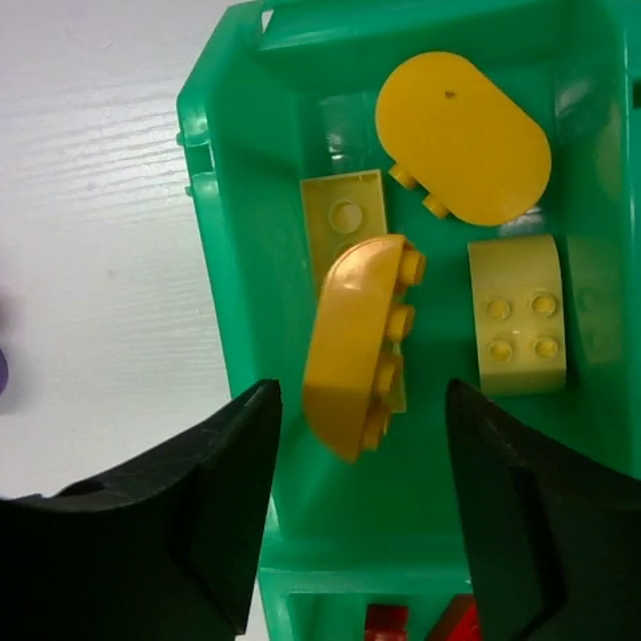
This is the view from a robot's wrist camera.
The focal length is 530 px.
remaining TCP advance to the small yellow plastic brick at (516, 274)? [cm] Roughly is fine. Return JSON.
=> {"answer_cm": 5}
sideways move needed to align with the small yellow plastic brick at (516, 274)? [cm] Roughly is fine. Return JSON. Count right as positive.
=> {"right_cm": 6}
